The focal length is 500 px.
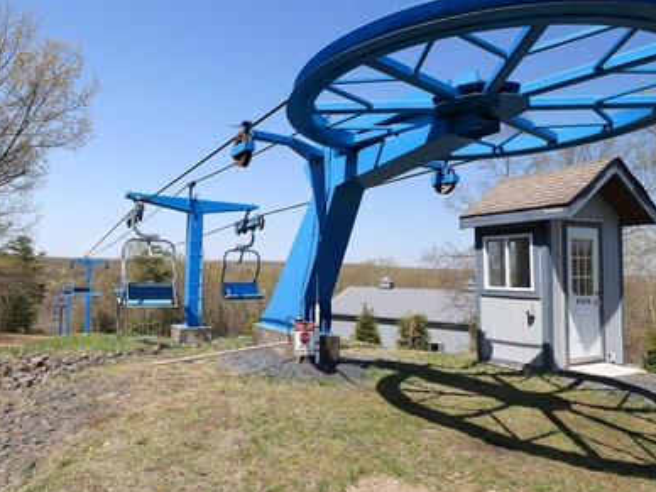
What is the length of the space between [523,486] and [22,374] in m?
8.33

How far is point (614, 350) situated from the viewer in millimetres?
9310

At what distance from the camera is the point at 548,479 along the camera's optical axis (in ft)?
15.3

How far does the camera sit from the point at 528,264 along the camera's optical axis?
8880 millimetres

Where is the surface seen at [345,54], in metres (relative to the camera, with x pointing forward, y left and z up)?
(4.05, -0.13, 1.55)

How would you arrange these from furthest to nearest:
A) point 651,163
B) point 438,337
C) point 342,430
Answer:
point 438,337 > point 651,163 > point 342,430

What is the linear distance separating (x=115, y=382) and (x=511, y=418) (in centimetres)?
562

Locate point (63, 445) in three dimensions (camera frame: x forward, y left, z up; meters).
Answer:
(5.11, 2.86, -2.15)

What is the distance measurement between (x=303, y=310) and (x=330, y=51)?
16.0ft

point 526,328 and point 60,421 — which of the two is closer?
point 60,421

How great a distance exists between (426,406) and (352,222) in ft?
9.84

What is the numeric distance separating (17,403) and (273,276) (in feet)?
129

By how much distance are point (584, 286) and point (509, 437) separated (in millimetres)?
4409

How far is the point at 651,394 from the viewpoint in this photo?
24.5 feet

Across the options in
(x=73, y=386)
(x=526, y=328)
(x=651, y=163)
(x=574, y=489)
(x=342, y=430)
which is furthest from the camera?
(x=651, y=163)

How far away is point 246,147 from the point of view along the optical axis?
7.35m

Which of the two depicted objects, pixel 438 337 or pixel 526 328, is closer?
pixel 526 328

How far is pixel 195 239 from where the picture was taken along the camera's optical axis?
12154 mm

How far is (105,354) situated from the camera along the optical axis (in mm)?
9887

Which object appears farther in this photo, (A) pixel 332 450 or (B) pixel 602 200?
(B) pixel 602 200

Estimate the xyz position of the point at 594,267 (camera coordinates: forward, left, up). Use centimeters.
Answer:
(917, -469, -40)

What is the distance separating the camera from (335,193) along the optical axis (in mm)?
7549

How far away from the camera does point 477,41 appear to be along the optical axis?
4.32 m
